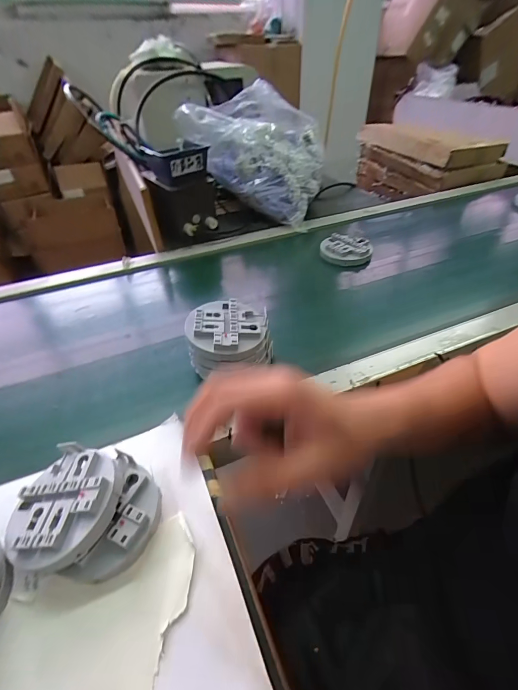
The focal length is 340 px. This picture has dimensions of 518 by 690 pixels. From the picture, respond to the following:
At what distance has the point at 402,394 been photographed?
1.025 feet

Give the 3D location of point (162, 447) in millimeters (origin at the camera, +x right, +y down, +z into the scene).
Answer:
(-104, 110, 367)

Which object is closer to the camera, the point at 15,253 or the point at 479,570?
the point at 479,570

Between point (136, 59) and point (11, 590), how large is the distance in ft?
3.945

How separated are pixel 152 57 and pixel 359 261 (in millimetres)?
819

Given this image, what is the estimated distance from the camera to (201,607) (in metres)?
0.270

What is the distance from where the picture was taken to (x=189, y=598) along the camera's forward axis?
0.275 m

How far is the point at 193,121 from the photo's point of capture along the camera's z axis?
75.1cm

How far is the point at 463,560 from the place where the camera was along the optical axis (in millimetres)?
331

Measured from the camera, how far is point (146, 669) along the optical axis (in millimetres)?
248

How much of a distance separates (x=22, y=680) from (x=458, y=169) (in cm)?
126.5

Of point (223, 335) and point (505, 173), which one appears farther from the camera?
point (505, 173)

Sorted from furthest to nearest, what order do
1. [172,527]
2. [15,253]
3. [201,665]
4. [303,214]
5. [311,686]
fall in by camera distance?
1. [15,253]
2. [303,214]
3. [311,686]
4. [172,527]
5. [201,665]

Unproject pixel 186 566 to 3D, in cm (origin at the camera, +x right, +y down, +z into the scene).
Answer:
(-6.2, 18.9, 29.1)

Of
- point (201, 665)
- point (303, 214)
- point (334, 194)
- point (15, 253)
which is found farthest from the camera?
point (15, 253)

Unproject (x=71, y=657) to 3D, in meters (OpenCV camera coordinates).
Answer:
(-0.140, 0.234, 0.255)

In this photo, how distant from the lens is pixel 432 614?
321 millimetres

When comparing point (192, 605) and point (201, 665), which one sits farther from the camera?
point (192, 605)

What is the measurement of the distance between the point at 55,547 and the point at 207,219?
660 millimetres

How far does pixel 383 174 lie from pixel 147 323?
0.913m

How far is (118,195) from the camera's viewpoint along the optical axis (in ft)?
6.666

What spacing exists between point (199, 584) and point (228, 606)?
30 millimetres

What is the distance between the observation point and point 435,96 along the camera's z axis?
157.8 cm
